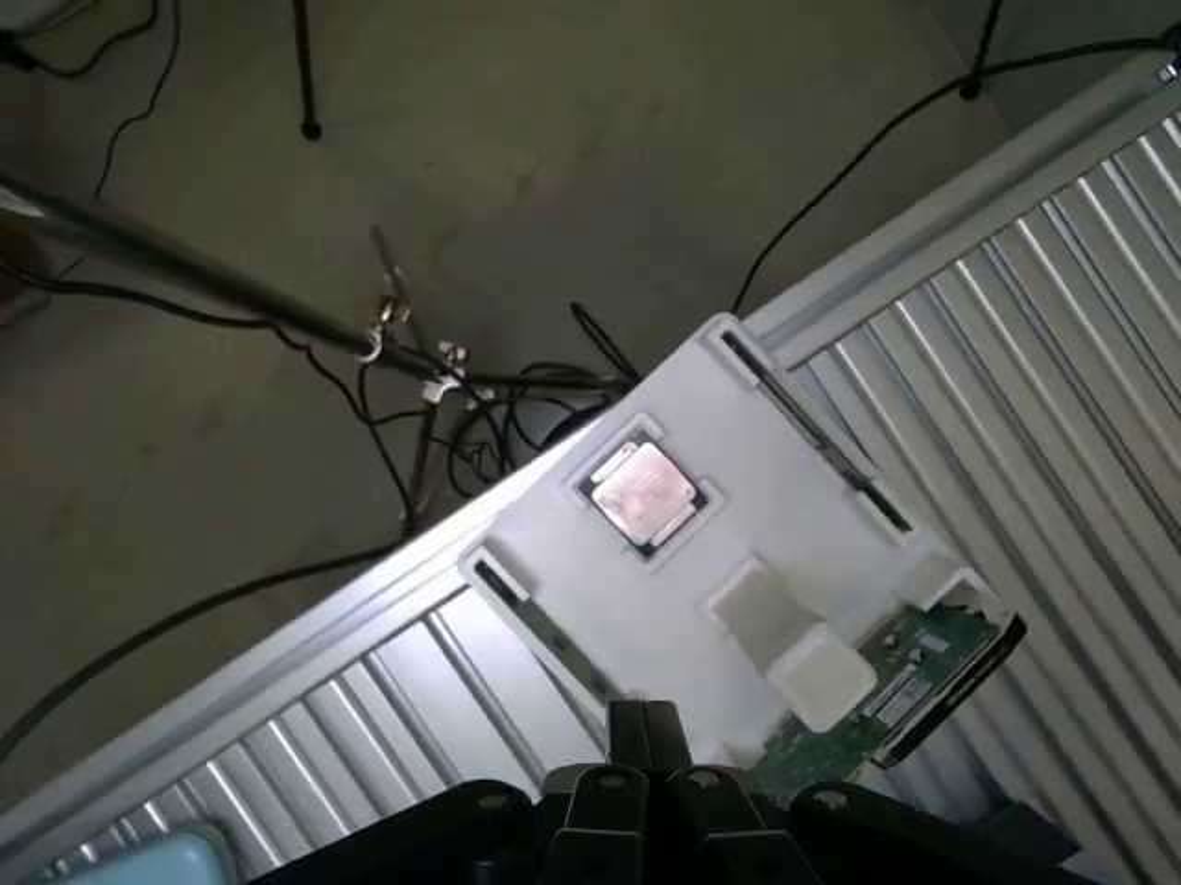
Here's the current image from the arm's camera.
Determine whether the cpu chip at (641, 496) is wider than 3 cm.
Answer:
Yes.
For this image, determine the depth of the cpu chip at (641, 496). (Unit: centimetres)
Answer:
36.7 cm.
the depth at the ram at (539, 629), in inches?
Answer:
14.3 in.
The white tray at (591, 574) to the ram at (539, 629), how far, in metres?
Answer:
0.039 m.
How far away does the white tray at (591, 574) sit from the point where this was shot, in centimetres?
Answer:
37.9 cm.
